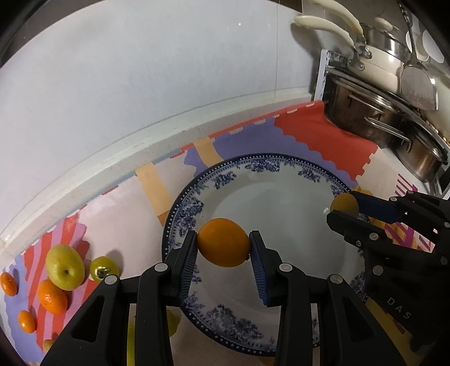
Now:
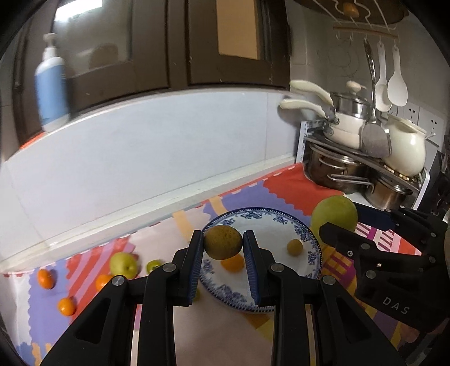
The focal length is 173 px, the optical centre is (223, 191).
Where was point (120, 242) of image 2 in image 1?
[68, 224]
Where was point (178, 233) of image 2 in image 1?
[145, 202]
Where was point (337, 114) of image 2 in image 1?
[367, 47]
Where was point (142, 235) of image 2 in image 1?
[94, 210]
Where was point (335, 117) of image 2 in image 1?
[365, 51]
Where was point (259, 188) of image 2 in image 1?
[269, 128]
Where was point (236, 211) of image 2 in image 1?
[237, 159]
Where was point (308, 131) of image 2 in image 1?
[330, 64]
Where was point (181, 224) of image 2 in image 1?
[149, 185]
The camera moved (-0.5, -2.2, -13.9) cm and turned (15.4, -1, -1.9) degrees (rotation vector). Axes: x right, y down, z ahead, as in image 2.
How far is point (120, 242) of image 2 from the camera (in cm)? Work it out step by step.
Match in image 1: (68, 224)
Lens distortion: too large to triangulate
Depth ≈ 28.8 cm
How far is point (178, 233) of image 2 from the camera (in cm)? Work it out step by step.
Match in image 1: (145, 202)
Lens distortion: too large to triangulate
Depth ≈ 32.1 cm
